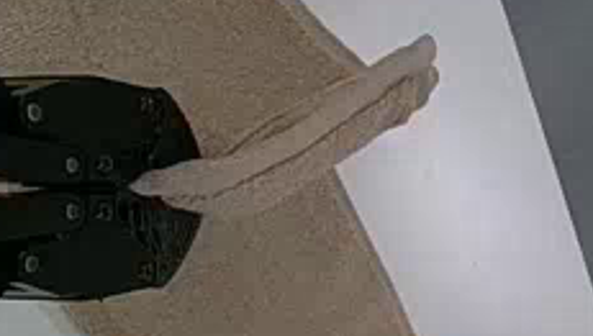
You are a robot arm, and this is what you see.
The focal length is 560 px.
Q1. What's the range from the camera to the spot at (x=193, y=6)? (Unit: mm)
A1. 328

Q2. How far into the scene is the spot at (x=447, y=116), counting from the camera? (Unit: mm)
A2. 416

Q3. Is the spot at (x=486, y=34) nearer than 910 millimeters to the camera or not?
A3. yes

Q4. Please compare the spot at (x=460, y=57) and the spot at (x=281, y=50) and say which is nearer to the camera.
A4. spot at (x=281, y=50)

